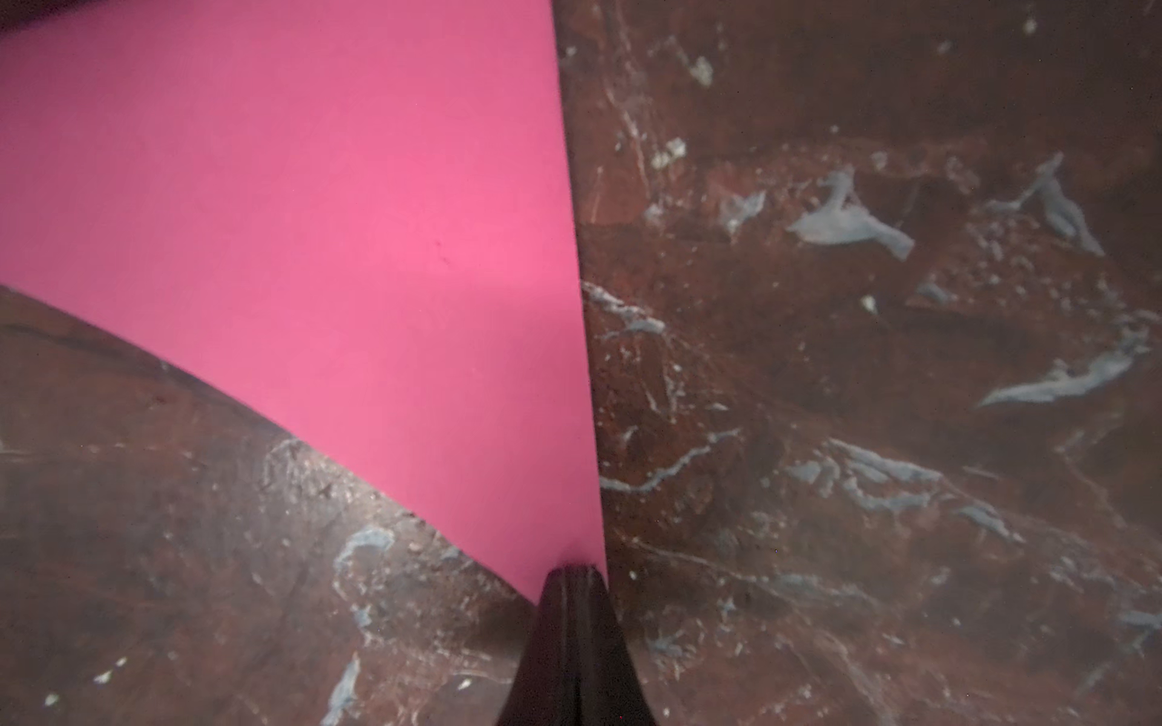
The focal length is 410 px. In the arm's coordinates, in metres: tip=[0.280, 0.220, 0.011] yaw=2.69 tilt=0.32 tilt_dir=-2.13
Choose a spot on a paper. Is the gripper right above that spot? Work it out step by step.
Paper: pixel (284, 179)
Going straight down, the gripper lands at: (572, 582)
Error right in the image ≈ -0.058 m
Error up in the image ≈ 0.084 m
Image right, in the arm's axes = (cos(yaw), sin(yaw)) = (cos(2.69), sin(2.69)) = (-0.900, 0.436)
Image up, in the arm's axes = (-sin(yaw), cos(yaw)) = (-0.436, -0.900)
Move = error right × image right + error up × image up = -0.058 × (-0.900, 0.436) + 0.084 × (-0.436, -0.900) = (0.016, -0.101) m
New position = tip + move = (0.280, 0.220) + (0.016, -0.101) = (0.296, 0.119) m
Length of the move = √(0.016² + (-0.101)²) = 0.102 m
Lined up (within 0.02 m)? 0.102 ≥ 0.02, so no
